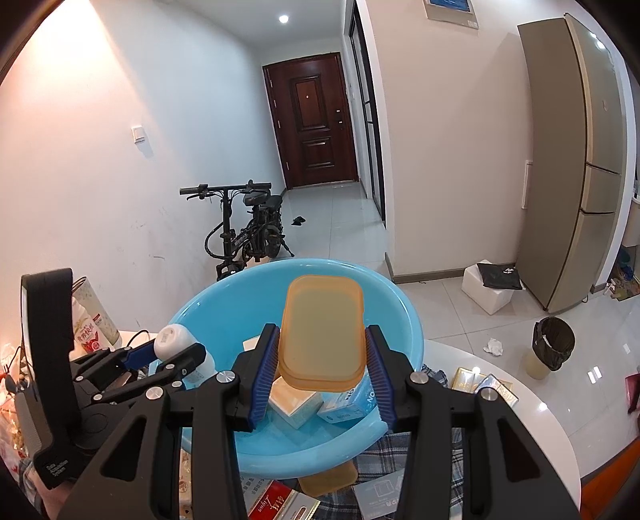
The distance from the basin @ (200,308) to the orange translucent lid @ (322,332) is 26.9 centimeters.
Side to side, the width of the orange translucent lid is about 3.7 centimeters.
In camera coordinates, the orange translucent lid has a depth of 10.3 centimeters.
